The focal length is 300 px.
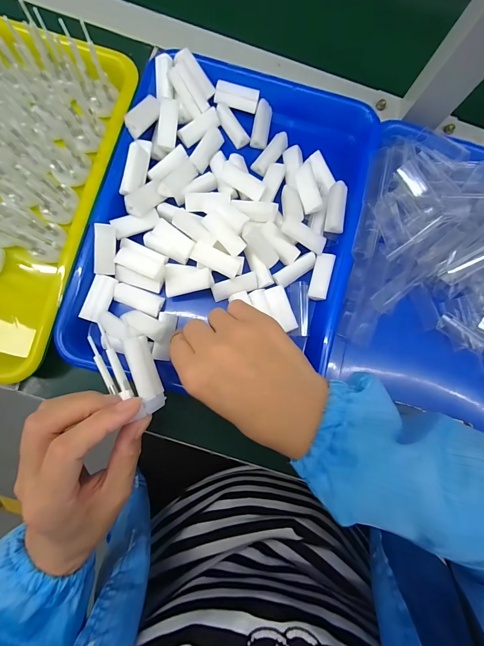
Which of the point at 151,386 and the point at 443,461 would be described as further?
the point at 151,386

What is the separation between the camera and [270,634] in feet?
0.635

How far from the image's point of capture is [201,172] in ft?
1.021

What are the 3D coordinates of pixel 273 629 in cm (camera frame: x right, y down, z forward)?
(2.1, 20.3, 19.6)

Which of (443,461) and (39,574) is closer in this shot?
(443,461)

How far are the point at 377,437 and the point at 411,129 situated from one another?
1.012ft

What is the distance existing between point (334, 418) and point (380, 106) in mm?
359

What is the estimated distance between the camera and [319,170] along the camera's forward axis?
1.009 ft

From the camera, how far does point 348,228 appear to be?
290 millimetres

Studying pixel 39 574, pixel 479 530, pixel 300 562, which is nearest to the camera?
pixel 479 530

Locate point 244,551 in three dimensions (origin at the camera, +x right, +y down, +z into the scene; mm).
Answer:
(2, 214, 278)

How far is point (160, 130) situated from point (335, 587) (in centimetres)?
45.5

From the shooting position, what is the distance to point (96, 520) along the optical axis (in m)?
0.203

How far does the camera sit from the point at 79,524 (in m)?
0.191

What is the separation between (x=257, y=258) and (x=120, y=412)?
0.184 meters

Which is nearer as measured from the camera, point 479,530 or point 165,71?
point 479,530

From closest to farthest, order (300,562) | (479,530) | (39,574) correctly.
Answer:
(479,530) < (39,574) < (300,562)

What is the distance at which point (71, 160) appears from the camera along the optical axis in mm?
292

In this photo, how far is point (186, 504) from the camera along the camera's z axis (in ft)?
1.270

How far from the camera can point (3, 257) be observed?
288 mm

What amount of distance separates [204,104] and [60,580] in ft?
1.437

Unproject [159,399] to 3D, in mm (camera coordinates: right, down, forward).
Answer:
(-62, 57, 221)

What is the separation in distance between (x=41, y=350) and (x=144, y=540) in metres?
0.200
